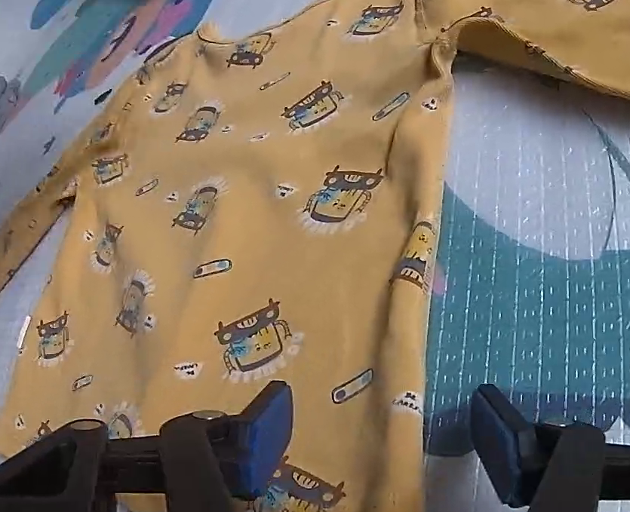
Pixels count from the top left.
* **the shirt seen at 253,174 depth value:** 28.0 cm
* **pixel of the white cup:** not in the image
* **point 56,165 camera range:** 45.7 cm
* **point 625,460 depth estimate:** 7.7 cm
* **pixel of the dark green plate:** not found
